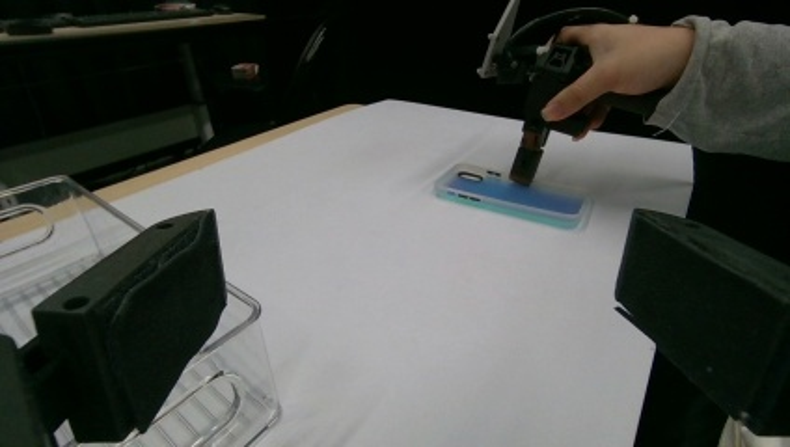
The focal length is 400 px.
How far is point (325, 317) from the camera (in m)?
0.276
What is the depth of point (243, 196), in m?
0.435
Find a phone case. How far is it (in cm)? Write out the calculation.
Pixel: (470, 185)
Edge pixels: (440, 177), (587, 214)
Size in pixels = √((587 − 440)² + (214 − 177)²) = 152 px
Physical size ≈ 15.3 cm
Distance from the camera = focal length × physical size / size in pixels = 400 × 15.3 / 152 = 40.3 cm
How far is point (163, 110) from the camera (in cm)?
170.0
